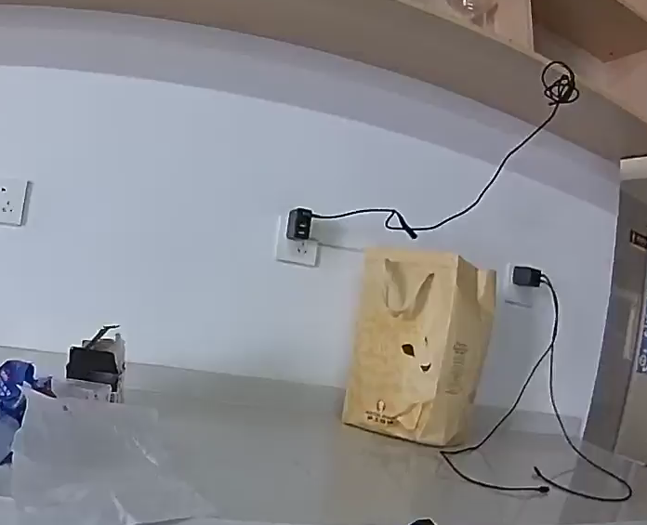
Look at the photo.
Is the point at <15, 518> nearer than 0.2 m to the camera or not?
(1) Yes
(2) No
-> 2
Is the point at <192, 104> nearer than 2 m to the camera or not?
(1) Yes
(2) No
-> 1
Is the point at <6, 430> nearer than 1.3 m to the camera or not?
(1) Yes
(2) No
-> 1
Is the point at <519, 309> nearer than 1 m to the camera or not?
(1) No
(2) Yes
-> 1
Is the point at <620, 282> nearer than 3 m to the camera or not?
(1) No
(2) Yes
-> 2
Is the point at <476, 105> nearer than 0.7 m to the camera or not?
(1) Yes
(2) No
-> 2
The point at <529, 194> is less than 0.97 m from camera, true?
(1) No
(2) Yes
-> 1
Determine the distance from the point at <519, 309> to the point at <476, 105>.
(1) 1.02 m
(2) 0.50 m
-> 2
